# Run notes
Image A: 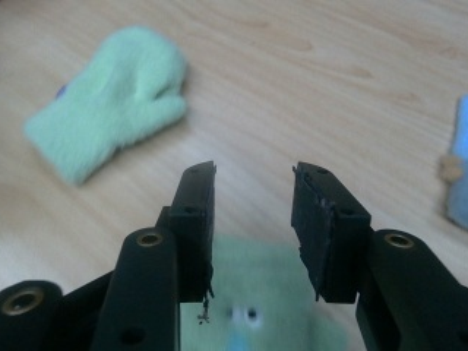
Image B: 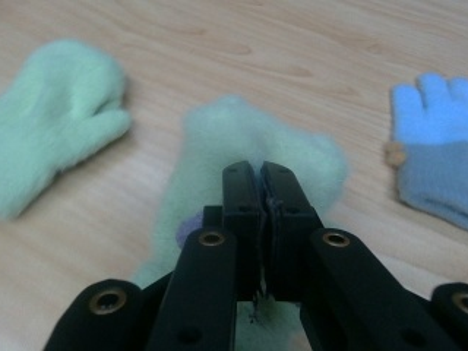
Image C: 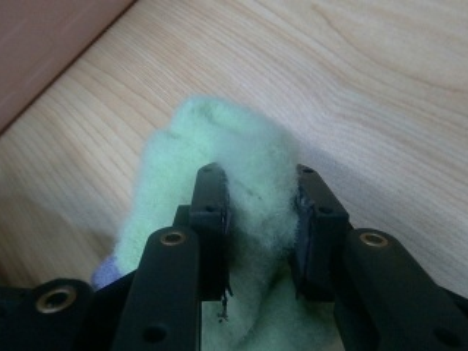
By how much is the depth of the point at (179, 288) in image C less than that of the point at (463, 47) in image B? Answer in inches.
8.8
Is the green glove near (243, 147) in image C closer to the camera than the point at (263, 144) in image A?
yep
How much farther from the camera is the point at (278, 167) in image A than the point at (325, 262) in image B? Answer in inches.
5.4
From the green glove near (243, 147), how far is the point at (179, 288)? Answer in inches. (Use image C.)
1.8
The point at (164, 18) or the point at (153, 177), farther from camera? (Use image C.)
point at (164, 18)
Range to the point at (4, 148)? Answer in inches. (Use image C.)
7.7
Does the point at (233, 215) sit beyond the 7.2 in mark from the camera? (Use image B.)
nope
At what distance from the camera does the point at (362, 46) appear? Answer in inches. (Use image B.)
10.5
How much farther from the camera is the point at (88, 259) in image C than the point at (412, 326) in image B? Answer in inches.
4.0
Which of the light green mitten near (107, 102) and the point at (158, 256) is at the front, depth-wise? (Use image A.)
point at (158, 256)
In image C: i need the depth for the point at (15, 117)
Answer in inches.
8.0
